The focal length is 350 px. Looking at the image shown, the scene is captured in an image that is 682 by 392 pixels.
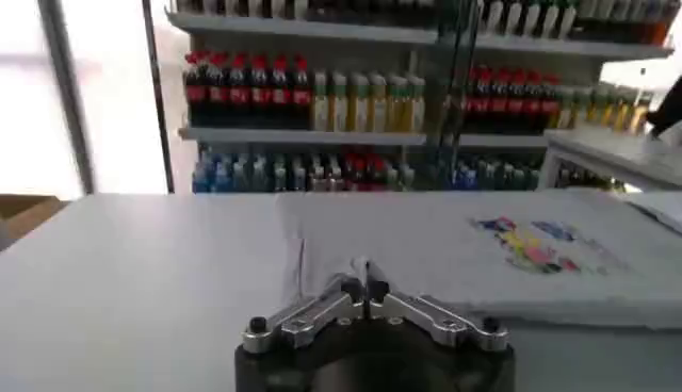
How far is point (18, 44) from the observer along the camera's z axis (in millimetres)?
1606

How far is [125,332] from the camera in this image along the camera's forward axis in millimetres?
273

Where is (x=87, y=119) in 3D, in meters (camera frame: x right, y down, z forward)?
(-1.268, -0.402, 1.738)

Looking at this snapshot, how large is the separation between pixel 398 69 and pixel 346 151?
18.12 inches

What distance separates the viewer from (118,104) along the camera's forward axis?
173.4cm

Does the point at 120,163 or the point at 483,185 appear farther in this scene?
the point at 120,163

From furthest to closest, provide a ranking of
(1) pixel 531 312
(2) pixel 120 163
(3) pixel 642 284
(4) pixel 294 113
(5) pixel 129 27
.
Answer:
(2) pixel 120 163 > (5) pixel 129 27 > (4) pixel 294 113 > (3) pixel 642 284 > (1) pixel 531 312

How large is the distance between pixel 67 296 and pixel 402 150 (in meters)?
1.384

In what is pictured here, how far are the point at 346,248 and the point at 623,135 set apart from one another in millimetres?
1294

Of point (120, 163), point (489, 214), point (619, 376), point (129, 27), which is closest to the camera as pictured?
point (619, 376)

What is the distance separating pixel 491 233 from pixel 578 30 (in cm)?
132.6

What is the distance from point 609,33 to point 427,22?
74.3 centimetres

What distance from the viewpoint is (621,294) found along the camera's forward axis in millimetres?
359

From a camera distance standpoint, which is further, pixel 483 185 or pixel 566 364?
pixel 483 185

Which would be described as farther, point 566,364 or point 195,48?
point 195,48

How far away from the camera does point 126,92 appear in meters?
1.717

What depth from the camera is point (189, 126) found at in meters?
1.215

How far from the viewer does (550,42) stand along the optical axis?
129.0 centimetres

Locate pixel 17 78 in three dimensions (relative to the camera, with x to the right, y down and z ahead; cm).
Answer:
(-153.2, -57.6, 165.2)

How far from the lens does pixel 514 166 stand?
1528mm

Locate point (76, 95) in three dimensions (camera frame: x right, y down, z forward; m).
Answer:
(-1.277, -0.504, 1.673)

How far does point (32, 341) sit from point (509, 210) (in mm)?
573

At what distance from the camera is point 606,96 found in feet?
4.620
